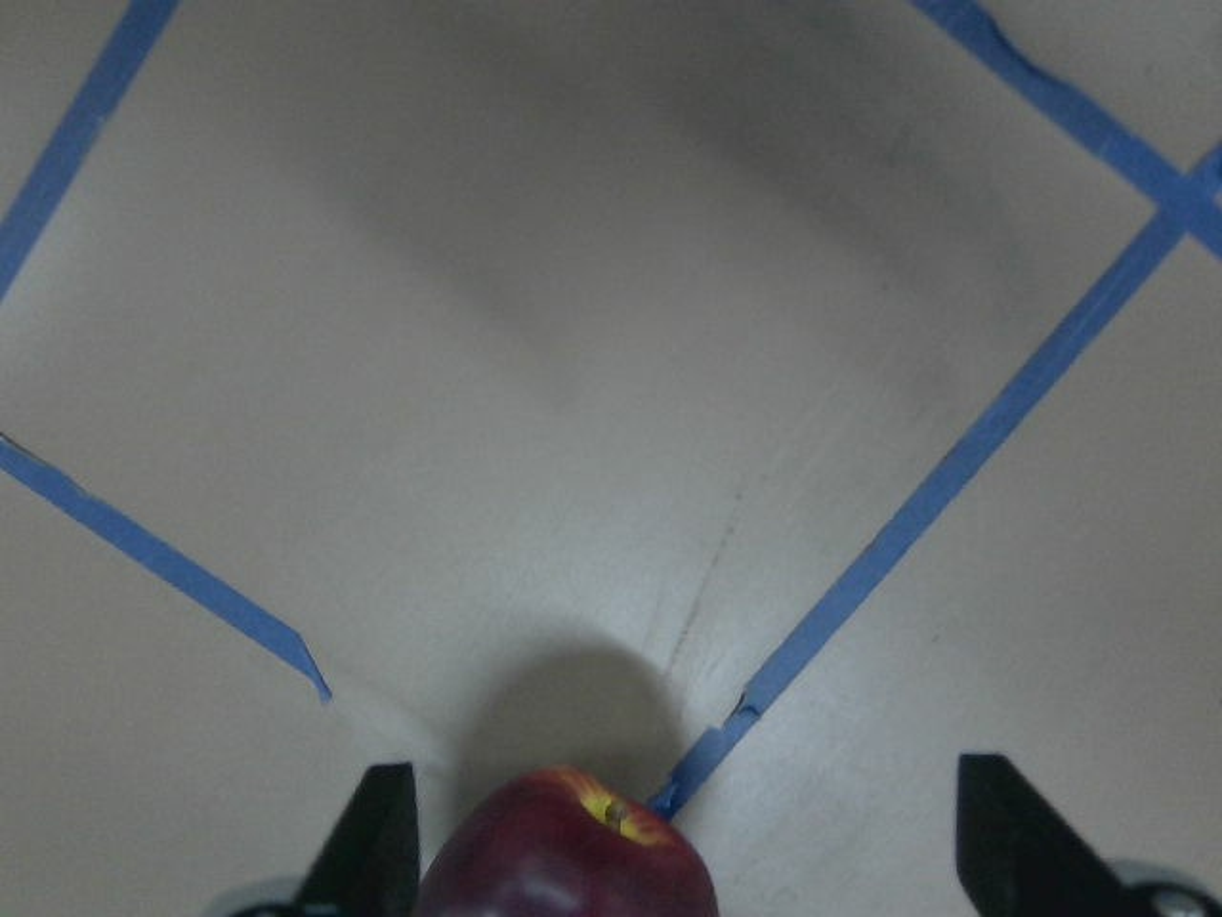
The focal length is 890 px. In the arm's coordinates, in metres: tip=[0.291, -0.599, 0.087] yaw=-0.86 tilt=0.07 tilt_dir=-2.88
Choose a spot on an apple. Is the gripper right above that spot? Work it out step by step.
Apple: pixel (554, 845)
Spot straight below the gripper: (667, 604)
Gap right in the picture: about -0.029 m
Gap up in the picture: about -0.048 m
Picture right, in the arm's axes = (cos(yaw), sin(yaw)) = (cos(-0.86), sin(-0.86)) = (0.652, -0.758)
Picture up, in the arm's axes = (-sin(yaw), cos(yaw)) = (0.758, 0.652)
Move = gap right * picture right + gap up * picture up = -0.029 * (0.652, -0.758) + (-0.048) * (0.758, 0.652) = (-0.055, -0.009) m
New position = tip + move = (0.291, -0.599) + (-0.055, -0.009) = (0.236, -0.608) m
Distance to move = sqrt((-0.055)^2 + (-0.009)^2) = 0.056 m
Lined up (within 0.02 m)? 0.056 >= 0.02, so no
